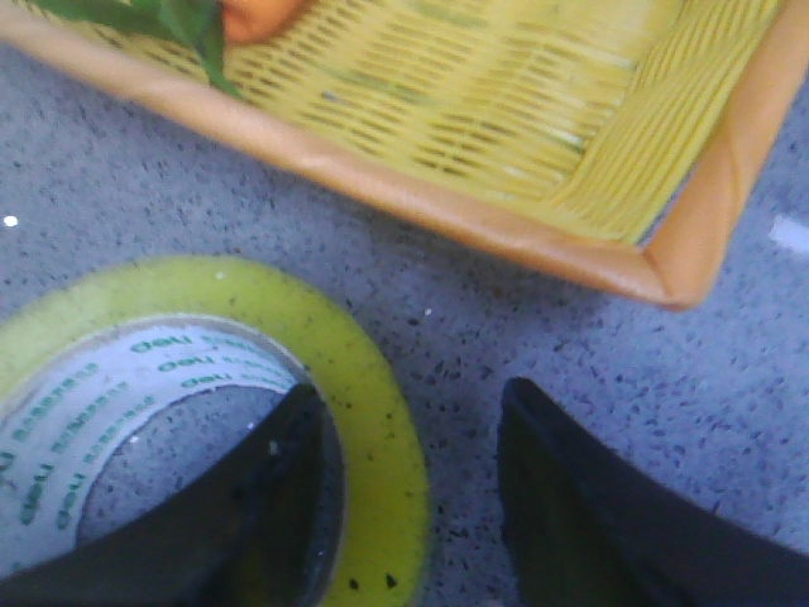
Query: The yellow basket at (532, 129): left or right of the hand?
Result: right
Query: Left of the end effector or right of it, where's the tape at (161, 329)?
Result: left
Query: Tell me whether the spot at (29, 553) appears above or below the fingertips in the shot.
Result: below
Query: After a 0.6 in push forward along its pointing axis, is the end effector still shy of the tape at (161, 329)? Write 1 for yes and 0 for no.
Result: 1
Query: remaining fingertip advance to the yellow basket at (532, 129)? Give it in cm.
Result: 11.3
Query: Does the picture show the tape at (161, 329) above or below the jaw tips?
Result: above
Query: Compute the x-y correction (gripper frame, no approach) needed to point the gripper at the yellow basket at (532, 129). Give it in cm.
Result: right 4.4, up 4.5
